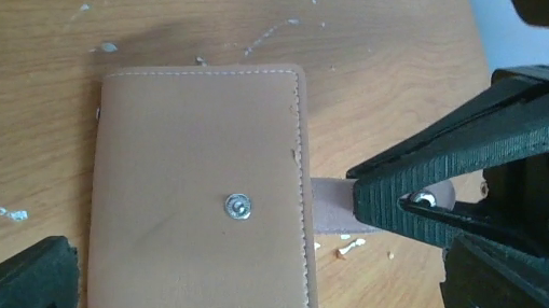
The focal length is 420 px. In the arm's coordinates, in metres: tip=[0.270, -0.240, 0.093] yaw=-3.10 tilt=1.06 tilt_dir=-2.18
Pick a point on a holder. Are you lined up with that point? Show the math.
Holder: at (196, 215)
Going straight down, the gripper lands at: (109, 260)
Error right in the image ≈ 0.020 m
Error up in the image ≈ 0.015 m
Image right, in the arm's axes = (cos(yaw), sin(yaw)) = (cos(-3.10), sin(-3.10)) = (-0.999, -0.042)
Image up, in the arm's axes = (-sin(yaw), cos(yaw)) = (0.042, -0.999)
Move = error right × image right + error up × image up = 0.020 × (-0.999, -0.042) + 0.015 × (0.042, -0.999) = (-0.019, -0.016) m
Target = tip + move = (0.270, -0.240) + (-0.019, -0.016) = (0.251, -0.256) m
Distance to move = √((-0.019)² + (-0.016)²) = 0.025 m
Lined up (within 0.02 m)? 0.025 ≥ 0.02, so no
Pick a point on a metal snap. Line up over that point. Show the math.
Metal snap: at (237, 205)
Going straight down, the gripper lands at: (109, 260)
Error right in the image ≈ 0.030 m
Error up in the image ≈ 0.019 m
Image right, in the arm's axes = (cos(yaw), sin(yaw)) = (cos(-3.10), sin(-3.10)) = (-0.999, -0.042)
Image up, in the arm's axes = (-sin(yaw), cos(yaw)) = (0.042, -0.999)
Move = error right × image right + error up × image up = 0.030 × (-0.999, -0.042) + 0.019 × (0.042, -0.999) = (-0.029, -0.020) m
Target = tip + move = (0.270, -0.240) + (-0.029, -0.020) = (0.241, -0.260) m
Distance to move = √((-0.029)² + (-0.020)²) = 0.035 m
Lined up to begin with (within 0.02 m)? 0.035 ≥ 0.02, so no
